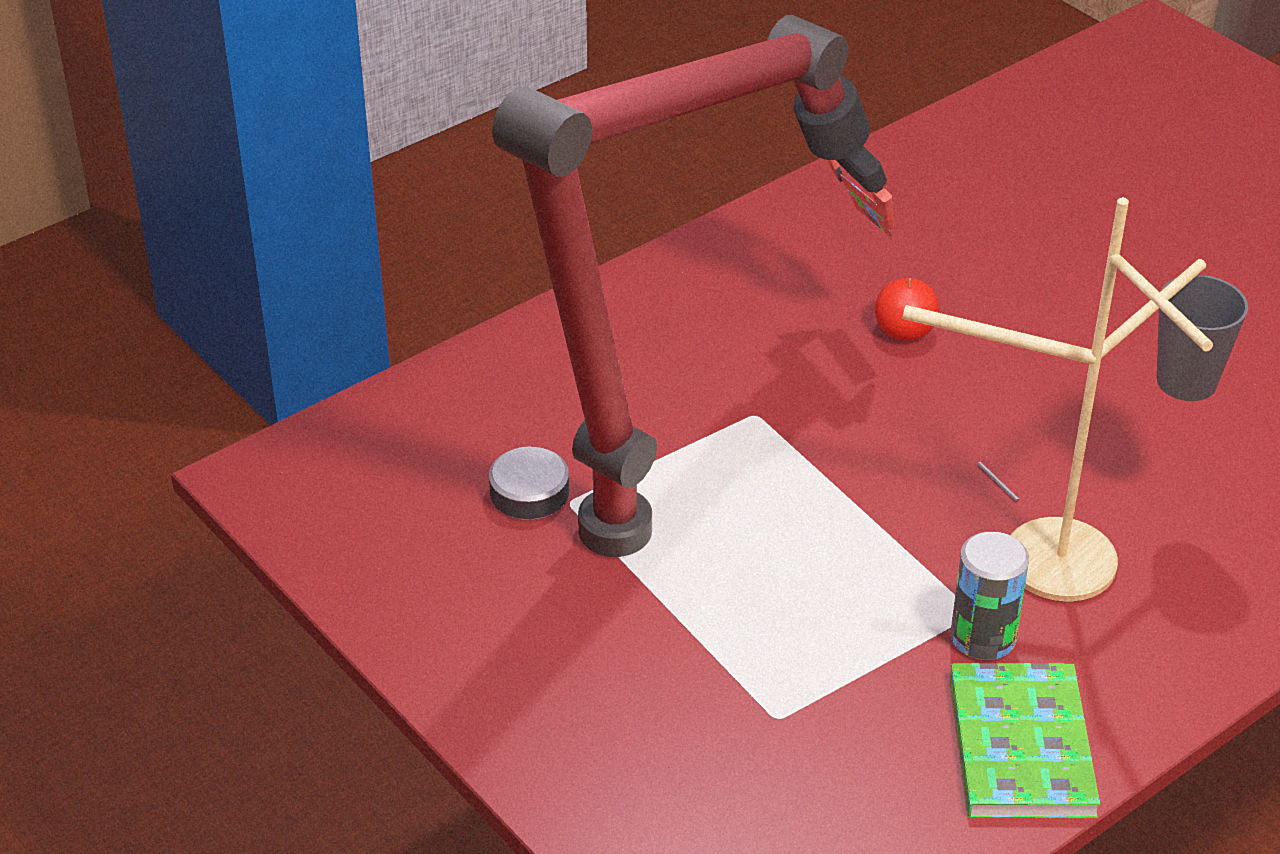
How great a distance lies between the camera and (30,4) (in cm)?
389.6

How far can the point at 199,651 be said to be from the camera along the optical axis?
3399 millimetres

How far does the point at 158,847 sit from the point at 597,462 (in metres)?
1.143

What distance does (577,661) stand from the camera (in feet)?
7.527

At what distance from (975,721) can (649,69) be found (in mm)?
2569

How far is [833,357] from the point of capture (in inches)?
104.12

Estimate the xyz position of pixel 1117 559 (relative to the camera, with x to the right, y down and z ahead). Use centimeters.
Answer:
(49.5, 13.7, 238.6)

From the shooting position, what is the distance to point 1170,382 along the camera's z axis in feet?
7.548

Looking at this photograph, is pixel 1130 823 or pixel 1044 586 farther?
pixel 1130 823

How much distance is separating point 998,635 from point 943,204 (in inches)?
30.26

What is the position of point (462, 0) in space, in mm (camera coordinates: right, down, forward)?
(-328, -787, 4249)

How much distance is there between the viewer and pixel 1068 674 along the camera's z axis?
2.255 m

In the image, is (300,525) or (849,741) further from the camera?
(300,525)

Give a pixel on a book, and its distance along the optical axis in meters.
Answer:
(1023, 741), 2.191 meters

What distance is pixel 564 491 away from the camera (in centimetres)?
244.5

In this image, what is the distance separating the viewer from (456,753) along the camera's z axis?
2206mm

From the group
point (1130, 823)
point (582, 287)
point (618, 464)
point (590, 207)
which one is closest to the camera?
point (582, 287)

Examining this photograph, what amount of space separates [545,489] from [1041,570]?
0.523 meters
